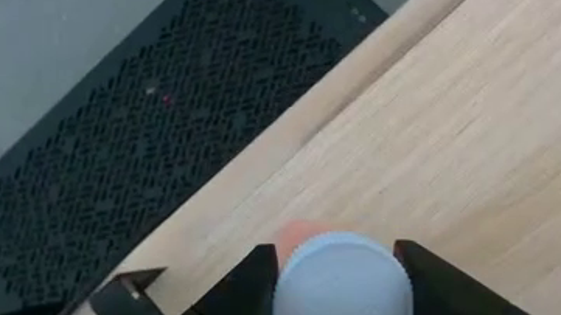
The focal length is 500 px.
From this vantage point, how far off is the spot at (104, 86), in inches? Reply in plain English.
The distance from the camera to the spot at (104, 86) is 23 inches.
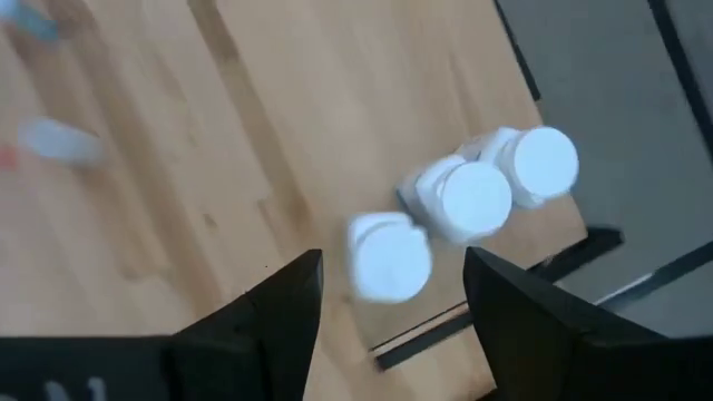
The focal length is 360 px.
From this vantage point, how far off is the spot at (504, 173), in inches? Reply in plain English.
The distance from the camera to the spot at (504, 173) is 8 inches.
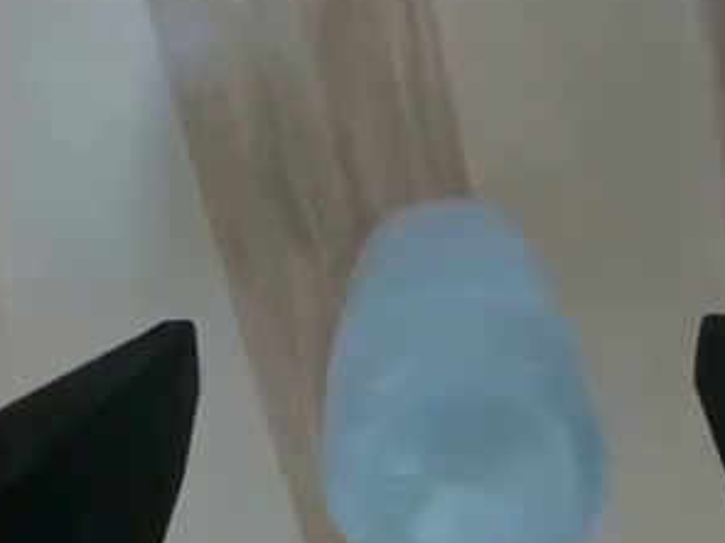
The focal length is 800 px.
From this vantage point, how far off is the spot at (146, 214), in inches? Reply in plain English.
The distance from the camera to the spot at (146, 214) is 6 inches.
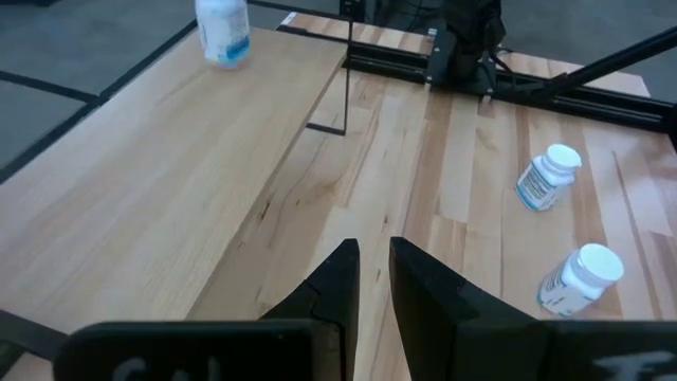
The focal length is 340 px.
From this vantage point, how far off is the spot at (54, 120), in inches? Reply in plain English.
The distance from the camera to the spot at (54, 120) is 75 inches.
